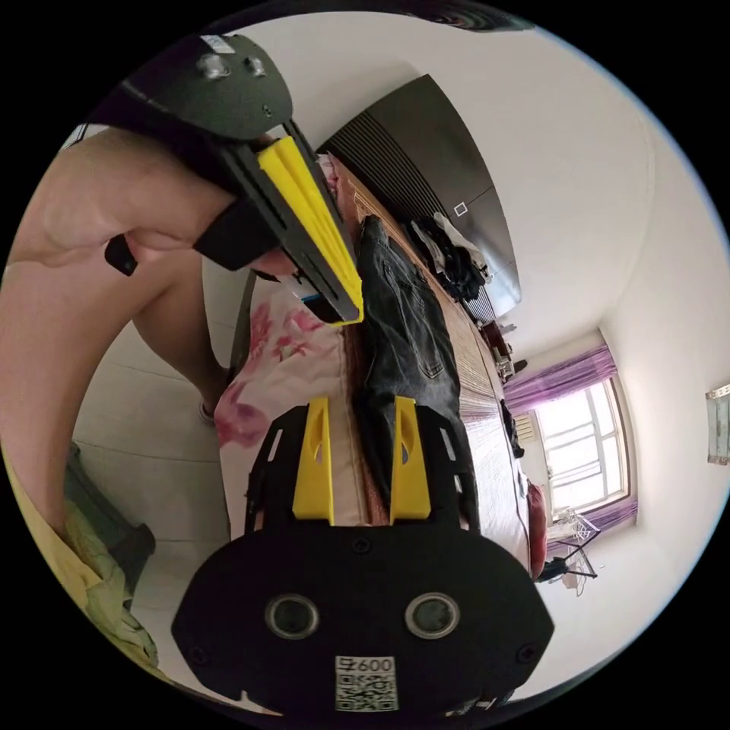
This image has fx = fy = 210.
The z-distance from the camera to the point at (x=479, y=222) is 1.326 metres.
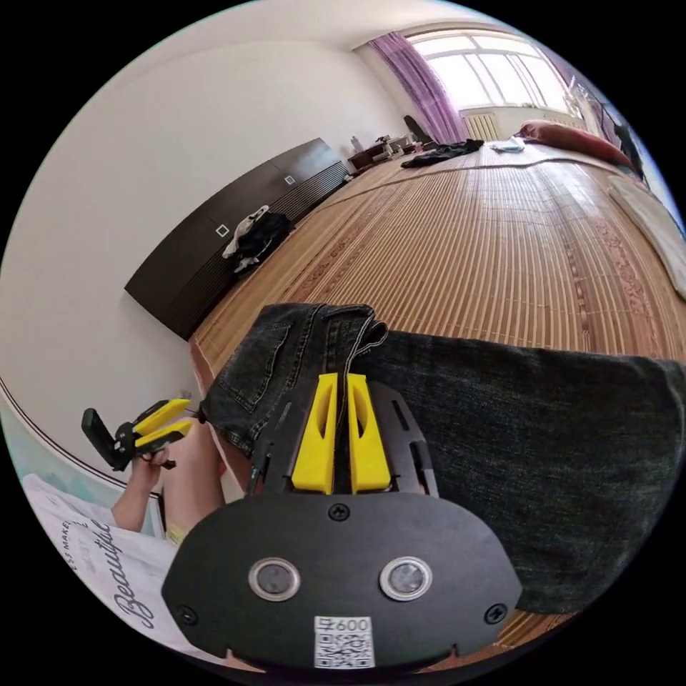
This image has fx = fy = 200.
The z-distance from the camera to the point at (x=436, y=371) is 0.260 metres.
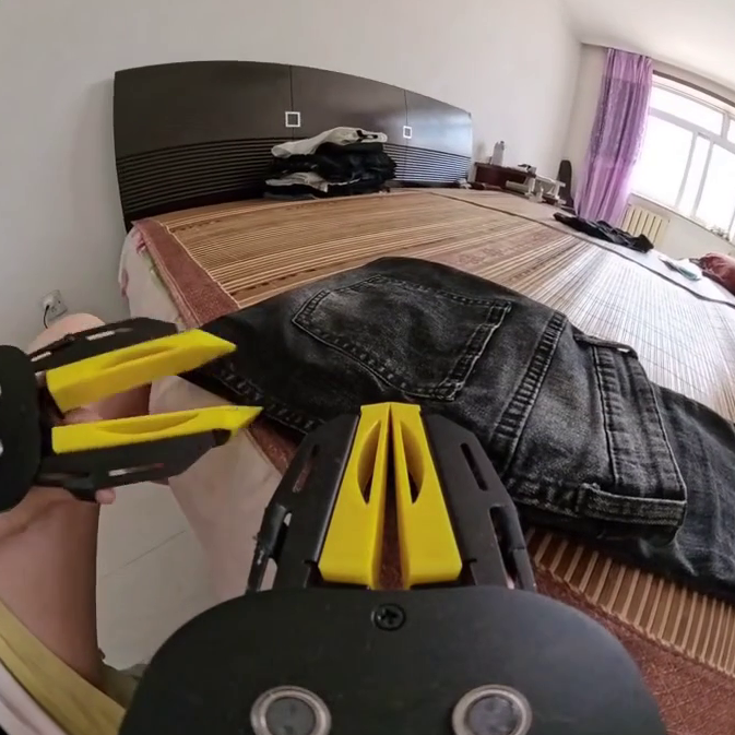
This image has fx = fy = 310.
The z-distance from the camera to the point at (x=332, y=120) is 1.558 metres.
